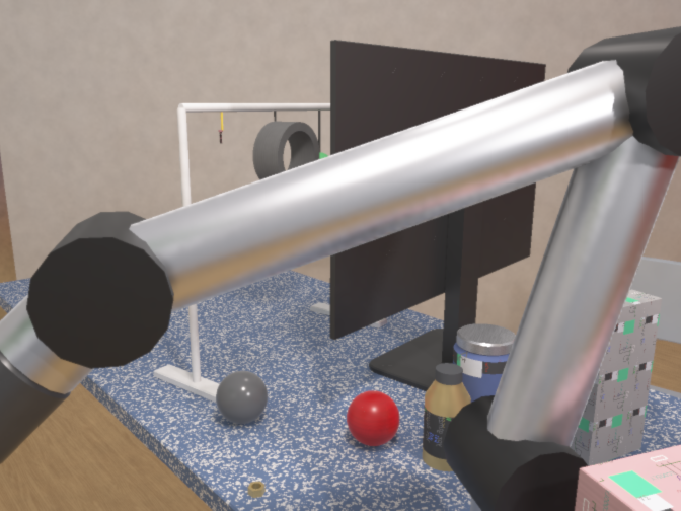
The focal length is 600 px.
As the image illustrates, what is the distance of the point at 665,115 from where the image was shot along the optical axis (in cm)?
39.3

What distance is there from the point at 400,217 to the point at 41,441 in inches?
95.15

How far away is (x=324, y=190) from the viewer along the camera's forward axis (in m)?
0.386

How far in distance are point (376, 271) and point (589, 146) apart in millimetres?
393

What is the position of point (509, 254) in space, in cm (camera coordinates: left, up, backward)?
(-29.6, 0.1, -106.7)

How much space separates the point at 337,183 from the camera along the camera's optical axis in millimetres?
388

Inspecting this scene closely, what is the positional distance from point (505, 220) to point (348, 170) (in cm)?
69.8

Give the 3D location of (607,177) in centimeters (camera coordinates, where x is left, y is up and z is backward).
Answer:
(-18.5, 5.4, -42.4)

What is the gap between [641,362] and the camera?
0.692 meters

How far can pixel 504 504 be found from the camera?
43.8 cm

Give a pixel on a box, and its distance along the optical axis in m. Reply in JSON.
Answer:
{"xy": [621, 385], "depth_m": 0.683}

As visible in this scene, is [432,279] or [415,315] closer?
[432,279]

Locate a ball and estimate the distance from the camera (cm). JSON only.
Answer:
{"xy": [241, 396], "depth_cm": 74.3}

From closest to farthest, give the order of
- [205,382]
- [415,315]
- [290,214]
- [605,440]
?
[290,214]
[605,440]
[205,382]
[415,315]

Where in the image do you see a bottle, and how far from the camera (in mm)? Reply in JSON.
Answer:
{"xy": [442, 413], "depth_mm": 664}

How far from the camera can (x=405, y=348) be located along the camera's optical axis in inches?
39.20

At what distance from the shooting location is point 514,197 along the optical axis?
104.5cm

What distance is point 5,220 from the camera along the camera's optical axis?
7.426 feet

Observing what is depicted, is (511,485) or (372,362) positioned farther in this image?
(372,362)

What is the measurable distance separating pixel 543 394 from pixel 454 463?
0.106 meters
